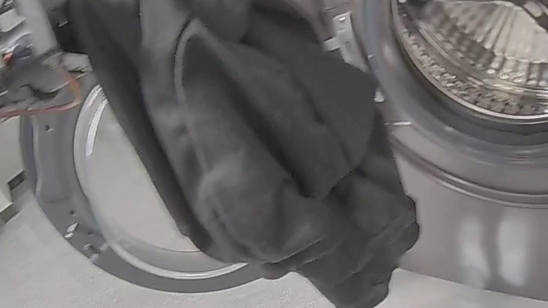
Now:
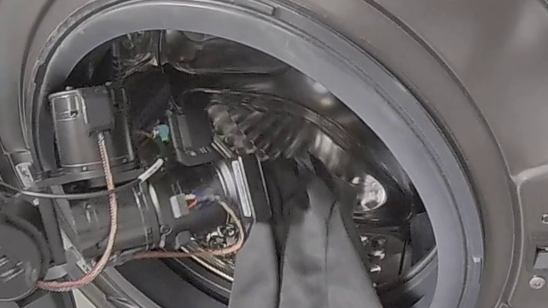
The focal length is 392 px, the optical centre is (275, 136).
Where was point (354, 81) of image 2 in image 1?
out of view
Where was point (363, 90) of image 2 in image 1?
out of view
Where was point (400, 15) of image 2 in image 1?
out of view
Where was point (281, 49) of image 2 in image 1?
out of view
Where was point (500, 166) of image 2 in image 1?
out of view
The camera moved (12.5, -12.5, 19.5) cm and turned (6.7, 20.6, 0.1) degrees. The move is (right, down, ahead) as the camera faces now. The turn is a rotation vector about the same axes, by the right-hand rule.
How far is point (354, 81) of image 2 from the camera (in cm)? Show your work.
Match in image 1: out of view, so can't triangulate
Depth by eye ≈ 15.1 cm
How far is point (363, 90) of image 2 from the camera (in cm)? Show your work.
Match in image 1: out of view, so can't triangulate
Depth by eye ≈ 15.2 cm
